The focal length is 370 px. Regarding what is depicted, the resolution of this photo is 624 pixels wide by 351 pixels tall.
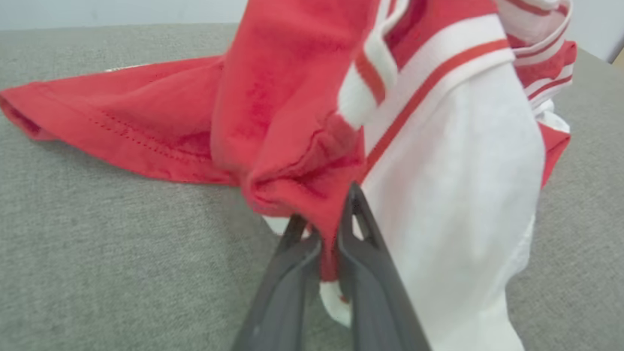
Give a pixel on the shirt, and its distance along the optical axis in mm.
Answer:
[295,85], 115 mm

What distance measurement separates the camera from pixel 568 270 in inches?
6.70

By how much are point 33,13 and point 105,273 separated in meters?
0.45

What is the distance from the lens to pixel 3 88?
0.19 metres

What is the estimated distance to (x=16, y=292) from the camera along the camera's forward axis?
4.63 inches

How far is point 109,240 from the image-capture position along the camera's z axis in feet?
0.45

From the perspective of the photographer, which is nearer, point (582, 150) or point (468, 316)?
point (468, 316)

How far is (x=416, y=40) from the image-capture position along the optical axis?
0.359 ft

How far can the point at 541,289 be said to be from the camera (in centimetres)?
15.9

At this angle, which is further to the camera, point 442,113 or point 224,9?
point 224,9

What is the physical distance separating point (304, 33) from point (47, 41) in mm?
226

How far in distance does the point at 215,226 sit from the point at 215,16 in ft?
1.48

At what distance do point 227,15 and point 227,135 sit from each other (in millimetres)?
461

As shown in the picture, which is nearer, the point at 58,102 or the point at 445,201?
the point at 445,201

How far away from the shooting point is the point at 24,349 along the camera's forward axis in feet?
0.35

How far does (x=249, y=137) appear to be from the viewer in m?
0.12

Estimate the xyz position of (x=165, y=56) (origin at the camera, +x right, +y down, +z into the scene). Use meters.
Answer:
(-0.099, -0.080, 0.246)

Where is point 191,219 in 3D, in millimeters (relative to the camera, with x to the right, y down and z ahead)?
(-48, 17, 148)
